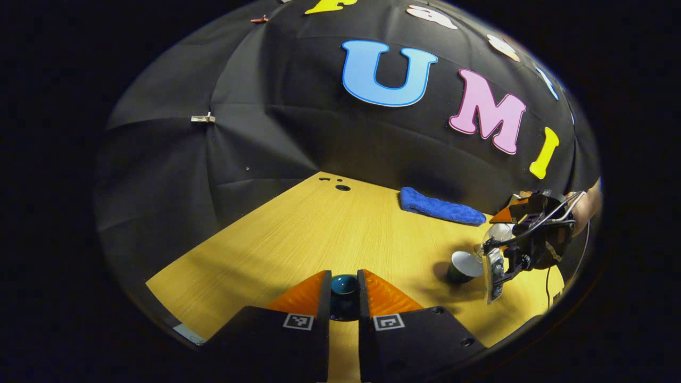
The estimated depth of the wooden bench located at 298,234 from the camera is 334 mm.
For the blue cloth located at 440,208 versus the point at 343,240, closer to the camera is the point at 343,240.
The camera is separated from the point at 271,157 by 693 mm.
